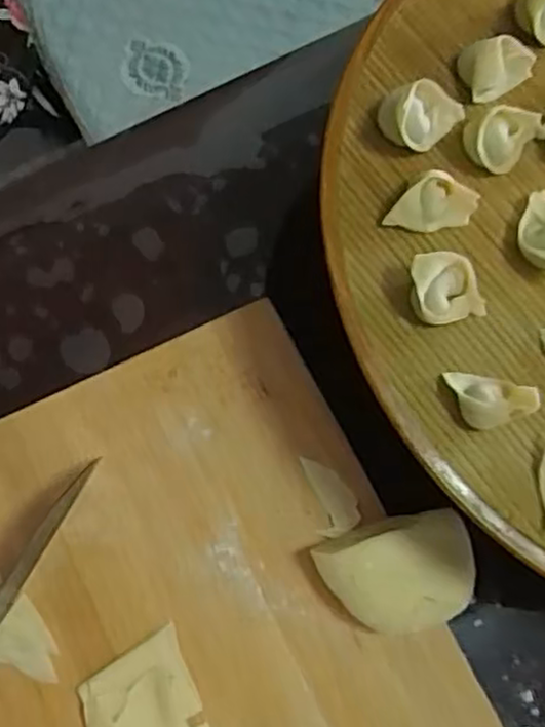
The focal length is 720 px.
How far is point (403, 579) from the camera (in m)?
0.414
